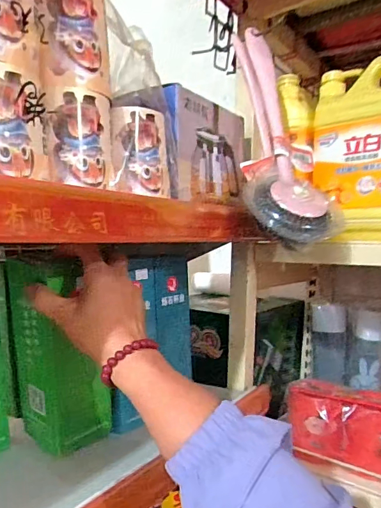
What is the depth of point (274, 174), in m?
0.473
